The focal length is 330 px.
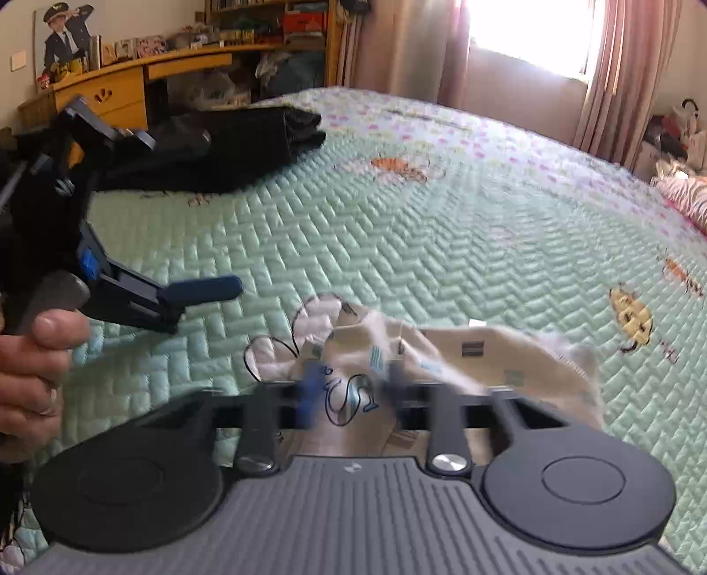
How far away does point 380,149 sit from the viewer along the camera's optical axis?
22.21 inches

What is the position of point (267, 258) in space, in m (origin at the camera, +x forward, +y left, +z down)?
(0.283, 0.076, -0.026)

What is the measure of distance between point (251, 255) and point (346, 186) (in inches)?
7.11

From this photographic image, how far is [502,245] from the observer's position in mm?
339

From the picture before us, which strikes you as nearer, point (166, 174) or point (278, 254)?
point (278, 254)

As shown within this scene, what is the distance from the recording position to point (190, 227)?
313mm

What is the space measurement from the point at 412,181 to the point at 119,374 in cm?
42.4

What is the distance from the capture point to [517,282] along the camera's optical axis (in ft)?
0.945

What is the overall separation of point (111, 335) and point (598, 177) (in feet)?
3.677

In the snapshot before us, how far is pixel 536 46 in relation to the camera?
1.523 metres

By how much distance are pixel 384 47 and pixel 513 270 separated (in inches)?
76.36

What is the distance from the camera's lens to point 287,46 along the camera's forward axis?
1.564 meters

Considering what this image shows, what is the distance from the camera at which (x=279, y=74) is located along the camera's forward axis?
1.660 meters

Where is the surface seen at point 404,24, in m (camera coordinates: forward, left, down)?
(1.482, -0.306, -1.565)

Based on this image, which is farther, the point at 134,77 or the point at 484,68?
the point at 484,68

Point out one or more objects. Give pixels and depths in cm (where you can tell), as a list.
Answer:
- desk (119, 89): 83.5 cm
- quilted bedspread (442, 247): 32.1 cm
- printed garment (446, 358): 16.6 cm
- window (530, 31)

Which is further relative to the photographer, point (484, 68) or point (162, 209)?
point (484, 68)

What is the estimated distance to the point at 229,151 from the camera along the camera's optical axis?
363 mm
